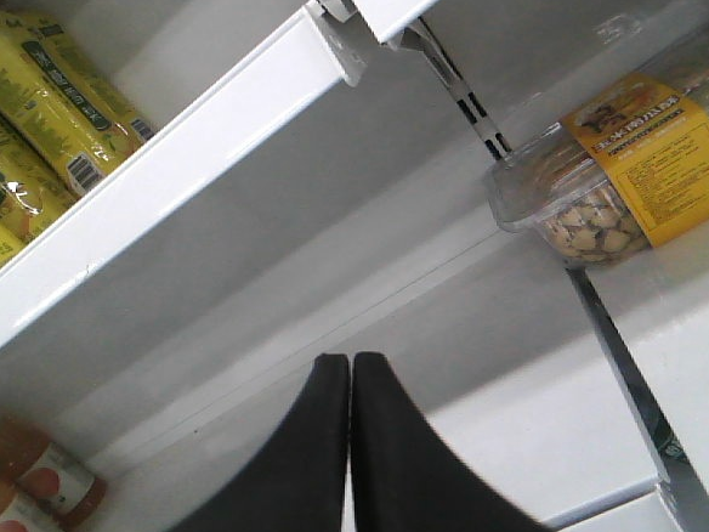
Operator: How far into the scene is point column 112, row 50, counting from the camera, in centimetres?
Robot: 58.9
Operator: Estimate depth: point column 282, row 108. Answer in centimetres.
Robot: 23.9
Operator: Between point column 356, row 351 and the yellow label at pixel column 622, row 170, which is further from where the shot was taken?
Robot: point column 356, row 351
Operator: Guess how far point column 395, row 24 is from the lens. Answer in centimetres.
Robot: 19.6
